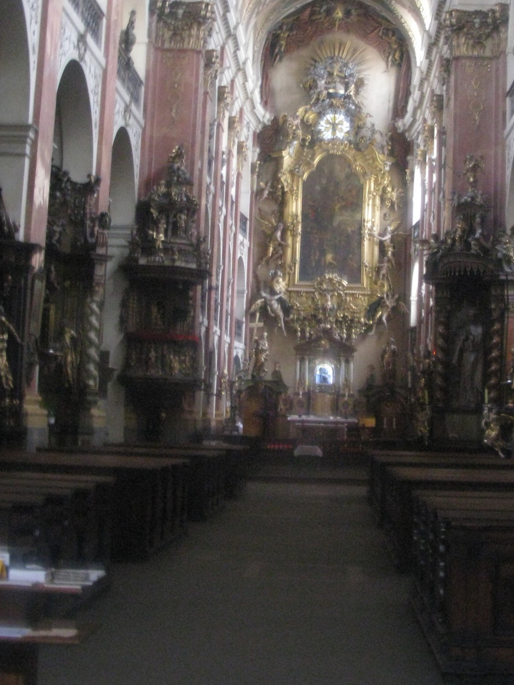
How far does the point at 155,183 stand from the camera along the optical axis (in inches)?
923

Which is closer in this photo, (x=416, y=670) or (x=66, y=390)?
(x=416, y=670)

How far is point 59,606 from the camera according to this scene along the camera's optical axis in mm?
7126

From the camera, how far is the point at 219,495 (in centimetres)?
1636

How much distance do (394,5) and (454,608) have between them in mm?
34189

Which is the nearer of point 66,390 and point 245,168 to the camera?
point 66,390

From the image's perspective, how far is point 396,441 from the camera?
1167 inches

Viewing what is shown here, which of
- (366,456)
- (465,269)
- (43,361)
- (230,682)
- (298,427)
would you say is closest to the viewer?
(230,682)

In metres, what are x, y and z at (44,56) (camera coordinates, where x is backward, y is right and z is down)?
(-14.99, -2.76, -3.71)

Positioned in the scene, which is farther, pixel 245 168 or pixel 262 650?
pixel 245 168

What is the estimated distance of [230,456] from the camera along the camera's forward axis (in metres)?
18.4

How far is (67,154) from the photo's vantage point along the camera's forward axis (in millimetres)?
18935

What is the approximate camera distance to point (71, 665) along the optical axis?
624 cm

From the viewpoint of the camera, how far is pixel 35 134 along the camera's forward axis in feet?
47.9

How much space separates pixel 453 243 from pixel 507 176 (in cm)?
213

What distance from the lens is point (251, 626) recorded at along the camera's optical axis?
7.40 metres

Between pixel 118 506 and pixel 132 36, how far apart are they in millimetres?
13511

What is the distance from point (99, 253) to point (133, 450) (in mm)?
4328

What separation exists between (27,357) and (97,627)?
10711 mm

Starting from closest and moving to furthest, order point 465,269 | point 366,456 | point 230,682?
point 230,682 → point 465,269 → point 366,456

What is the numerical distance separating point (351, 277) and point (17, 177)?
86.3ft

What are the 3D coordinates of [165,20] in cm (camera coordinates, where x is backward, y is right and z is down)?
(-2407, -194, -675)

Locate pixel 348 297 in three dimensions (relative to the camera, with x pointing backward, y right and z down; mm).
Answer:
(-39443, 3122, -1534)
